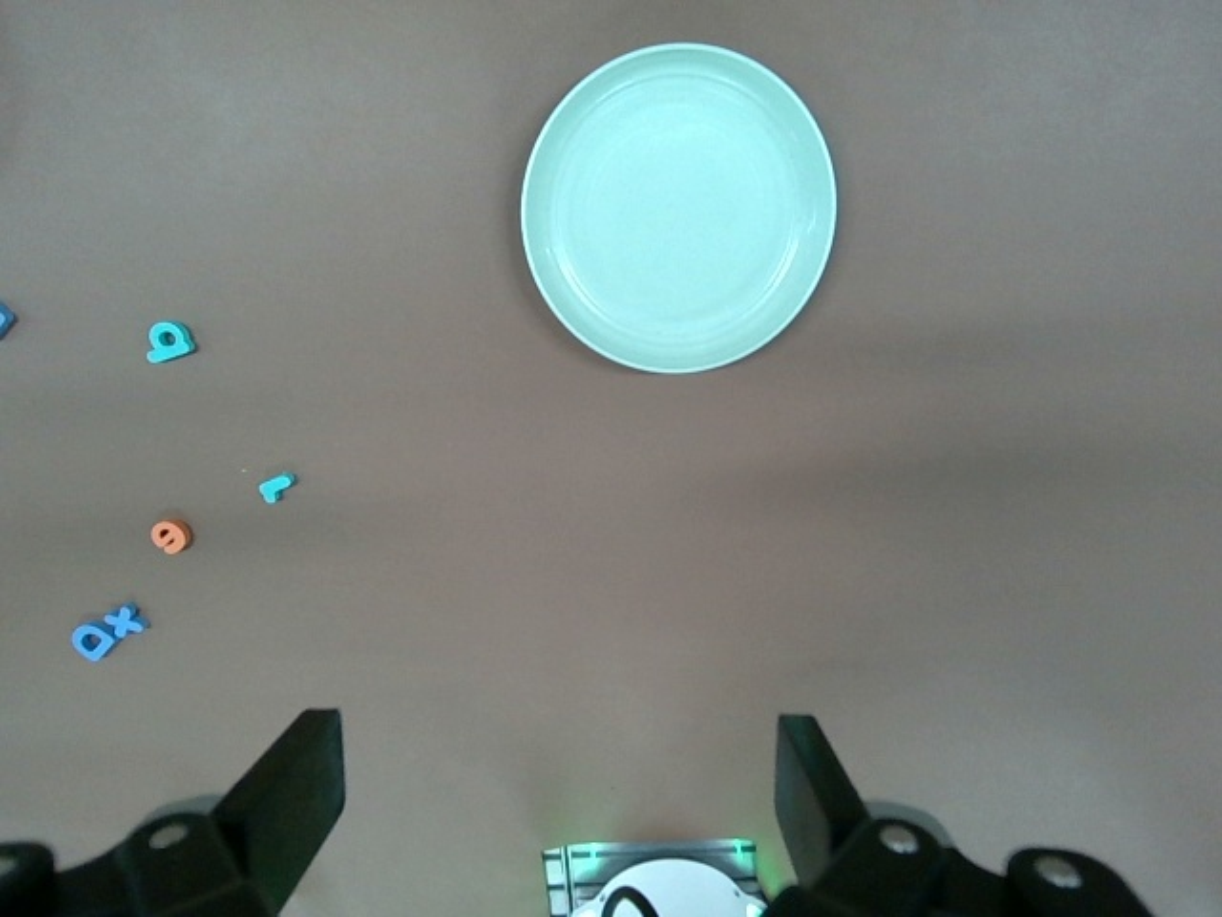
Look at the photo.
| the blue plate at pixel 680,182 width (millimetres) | 197 |
